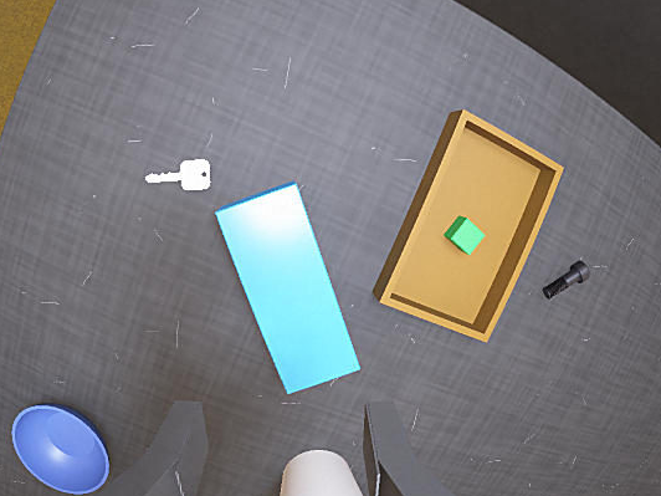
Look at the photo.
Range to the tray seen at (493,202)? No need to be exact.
Roughly 356 millimeters.
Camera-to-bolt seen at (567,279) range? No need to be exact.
Roughly 367 millimeters.
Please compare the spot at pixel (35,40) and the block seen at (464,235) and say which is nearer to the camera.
The block seen at (464,235).
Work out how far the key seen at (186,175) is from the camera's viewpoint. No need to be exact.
Roughly 323 millimeters.
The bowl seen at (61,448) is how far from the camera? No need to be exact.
Roughly 351 millimeters.
